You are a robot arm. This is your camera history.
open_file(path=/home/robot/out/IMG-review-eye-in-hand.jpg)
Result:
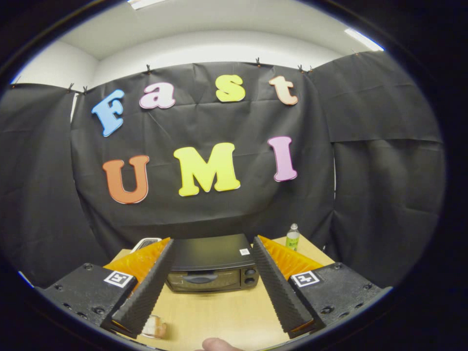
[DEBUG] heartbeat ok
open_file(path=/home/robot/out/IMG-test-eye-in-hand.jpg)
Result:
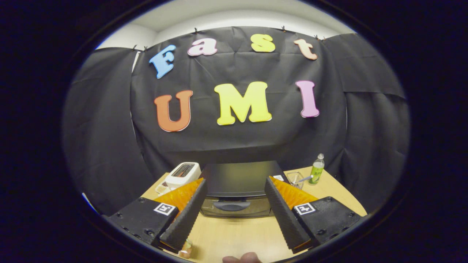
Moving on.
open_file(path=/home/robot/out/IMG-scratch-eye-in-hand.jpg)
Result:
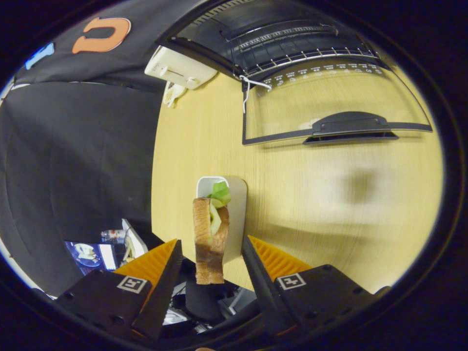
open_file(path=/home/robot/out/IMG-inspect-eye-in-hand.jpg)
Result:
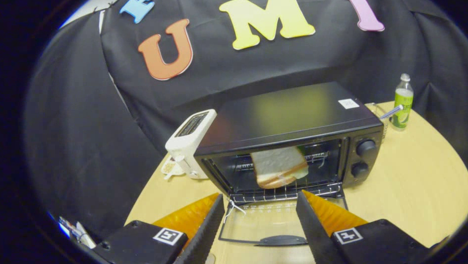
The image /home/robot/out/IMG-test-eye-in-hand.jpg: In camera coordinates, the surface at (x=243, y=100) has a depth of 724 millimeters.
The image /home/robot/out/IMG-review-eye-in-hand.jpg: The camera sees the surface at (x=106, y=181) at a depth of 741 millimeters.
